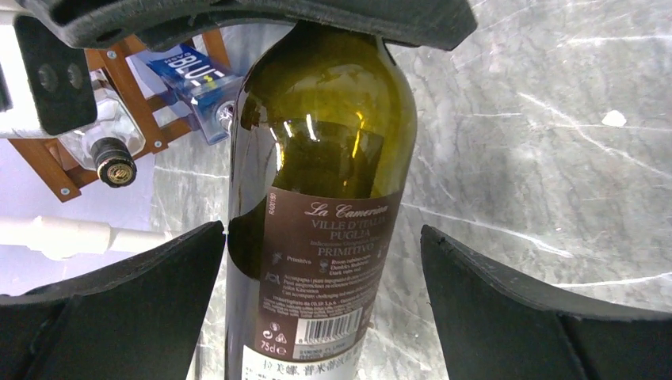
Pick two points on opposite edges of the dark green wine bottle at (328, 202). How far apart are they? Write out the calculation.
True span ≈ 6.7 cm
Endpoints: (230, 199), (398, 205)
Span in the image = √((398 - 230)² + (205 - 199)²) = 168 px
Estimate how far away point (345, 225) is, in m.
0.12
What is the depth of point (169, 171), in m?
0.57
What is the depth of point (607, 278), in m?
0.18
